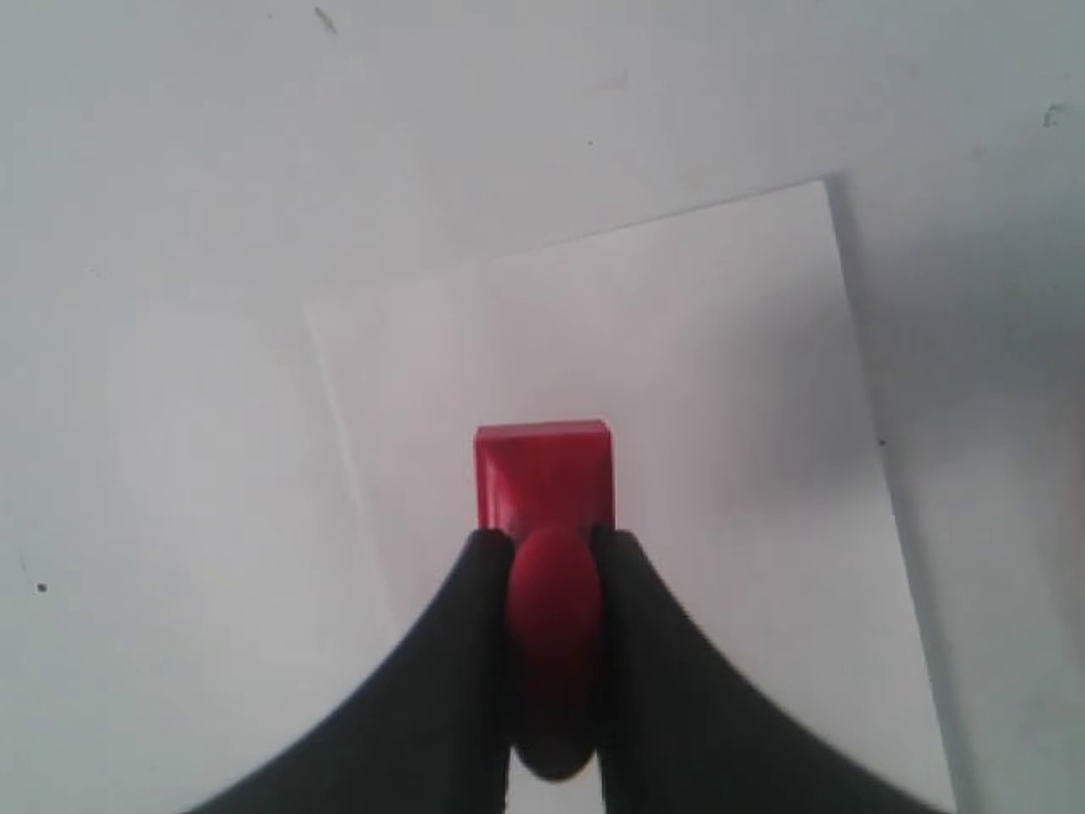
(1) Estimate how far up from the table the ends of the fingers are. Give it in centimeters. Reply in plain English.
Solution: The fingertips are 5.2 cm off the table.
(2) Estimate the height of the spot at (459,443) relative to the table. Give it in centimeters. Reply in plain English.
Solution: Relative to the table, the height of the spot at (459,443) is 0.0 cm.
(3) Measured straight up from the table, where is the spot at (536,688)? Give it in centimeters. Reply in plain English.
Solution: The spot at (536,688) is 7.5 cm above the table.
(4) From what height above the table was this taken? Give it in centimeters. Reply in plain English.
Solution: The camera is 17.0 cm above the table.
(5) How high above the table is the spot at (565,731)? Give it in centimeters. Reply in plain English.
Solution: Measured up from the table, the spot at (565,731) is at 7.4 cm.
